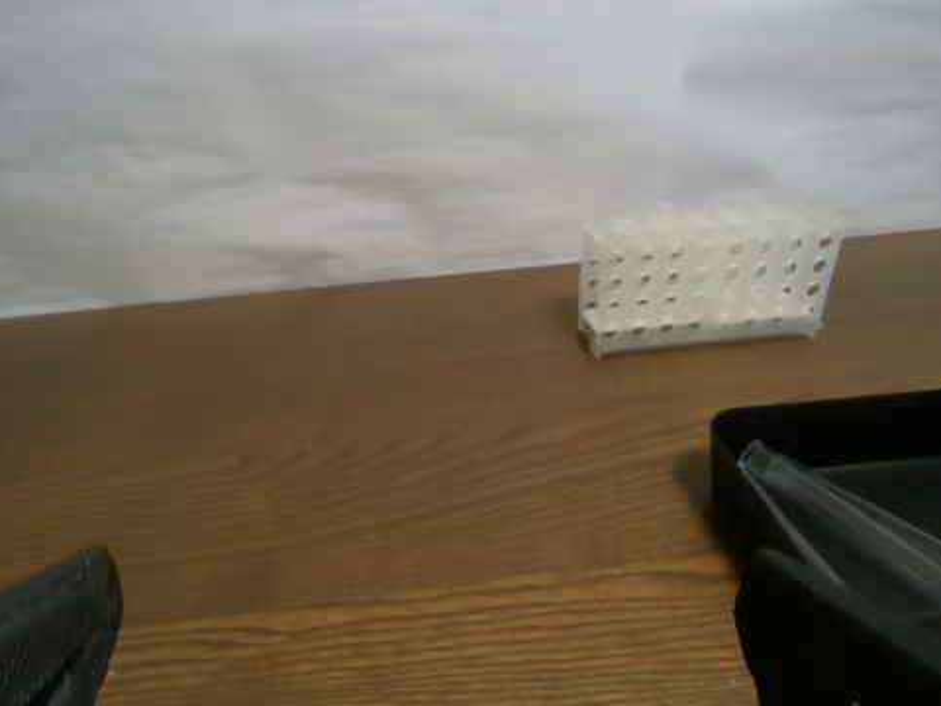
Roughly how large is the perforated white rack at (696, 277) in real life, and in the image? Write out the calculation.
True span ≈ 18.6 cm
Edge pixels: (581, 287), (836, 261)
Span in pixels = √((836 - 581)² + (287 - 261)²) = 256 px
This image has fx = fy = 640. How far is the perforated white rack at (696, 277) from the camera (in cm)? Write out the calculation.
Distance = focal length × true span / span in pixels = 640 × 18.6 / 256 = 46.5 cm
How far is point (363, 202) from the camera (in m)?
0.60
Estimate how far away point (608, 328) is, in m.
0.48
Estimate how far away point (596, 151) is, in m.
0.59
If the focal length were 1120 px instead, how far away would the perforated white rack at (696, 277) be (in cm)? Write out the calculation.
Distance = focal length × true span / span in pixels = 1120 × 18.6 / 256 = 81.4 cm
